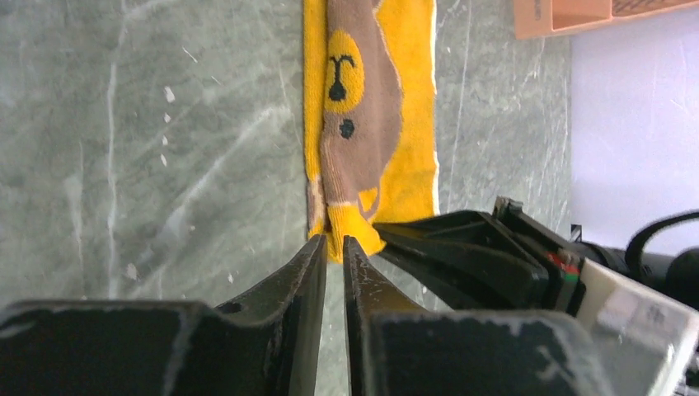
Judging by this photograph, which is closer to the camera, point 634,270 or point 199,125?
point 199,125

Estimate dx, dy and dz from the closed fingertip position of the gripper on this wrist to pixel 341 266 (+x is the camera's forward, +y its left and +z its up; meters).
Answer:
(0.102, -0.001, -0.029)

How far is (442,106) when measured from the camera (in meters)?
0.332

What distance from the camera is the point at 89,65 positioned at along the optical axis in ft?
0.466

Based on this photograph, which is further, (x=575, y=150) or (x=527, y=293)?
(x=575, y=150)

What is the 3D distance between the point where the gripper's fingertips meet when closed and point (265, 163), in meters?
0.078

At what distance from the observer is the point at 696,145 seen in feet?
1.925

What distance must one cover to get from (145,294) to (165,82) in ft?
0.321

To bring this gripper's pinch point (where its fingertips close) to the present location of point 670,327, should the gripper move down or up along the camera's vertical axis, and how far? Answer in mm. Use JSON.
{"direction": "down", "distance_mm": 31}

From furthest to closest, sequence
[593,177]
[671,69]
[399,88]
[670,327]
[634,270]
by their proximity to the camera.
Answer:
[593,177] → [671,69] → [399,88] → [634,270] → [670,327]

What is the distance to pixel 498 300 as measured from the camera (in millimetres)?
195

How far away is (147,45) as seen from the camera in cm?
15.6

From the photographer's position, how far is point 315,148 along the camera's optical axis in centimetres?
22.1

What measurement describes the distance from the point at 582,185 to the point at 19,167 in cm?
84.1

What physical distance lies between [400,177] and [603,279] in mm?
142

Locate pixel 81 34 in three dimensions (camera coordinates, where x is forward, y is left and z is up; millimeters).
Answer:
(140, 106, 66)

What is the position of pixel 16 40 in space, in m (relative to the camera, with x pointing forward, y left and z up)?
(0.127, 0.120, 0.057)

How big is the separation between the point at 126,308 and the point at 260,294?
0.169 feet

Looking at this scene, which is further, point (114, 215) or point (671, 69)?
point (671, 69)

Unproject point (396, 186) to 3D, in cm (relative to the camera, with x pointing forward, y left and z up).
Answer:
(26.9, -3.6, 1.1)

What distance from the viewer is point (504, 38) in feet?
1.375

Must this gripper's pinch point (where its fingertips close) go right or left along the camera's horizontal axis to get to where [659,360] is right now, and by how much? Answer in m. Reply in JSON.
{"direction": "right", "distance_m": 0.115}

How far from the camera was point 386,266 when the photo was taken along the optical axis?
28.8 cm

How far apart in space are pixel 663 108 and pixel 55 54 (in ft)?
2.643

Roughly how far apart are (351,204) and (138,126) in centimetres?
12.3

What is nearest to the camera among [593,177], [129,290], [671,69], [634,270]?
[129,290]

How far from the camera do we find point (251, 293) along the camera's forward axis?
8.6cm
